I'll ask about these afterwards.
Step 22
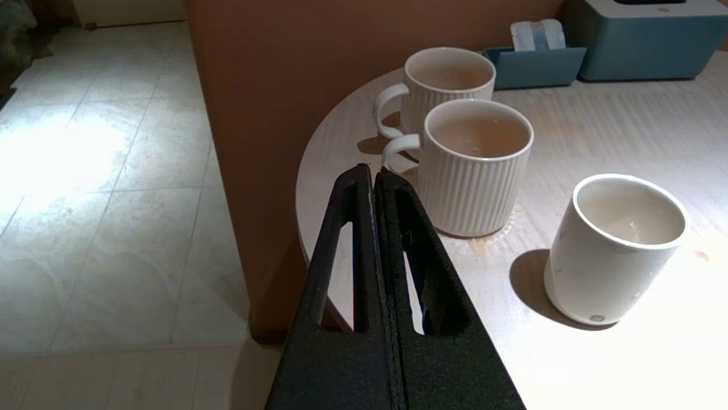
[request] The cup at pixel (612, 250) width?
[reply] 7.4 cm
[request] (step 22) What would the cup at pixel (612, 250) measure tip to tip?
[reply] 11.8 cm
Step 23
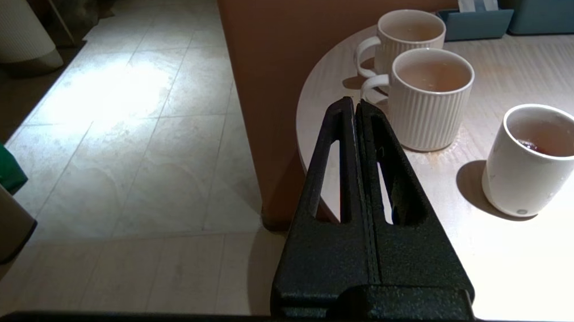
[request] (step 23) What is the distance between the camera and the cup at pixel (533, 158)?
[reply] 32.6 cm
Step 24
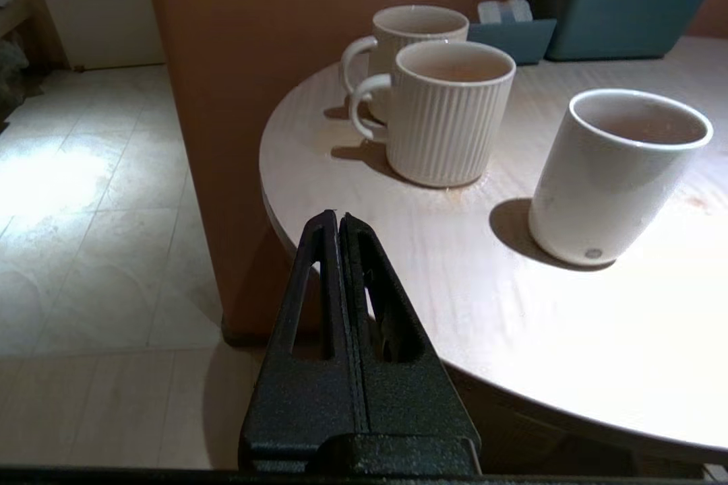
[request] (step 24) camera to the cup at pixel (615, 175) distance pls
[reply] 25.7 cm
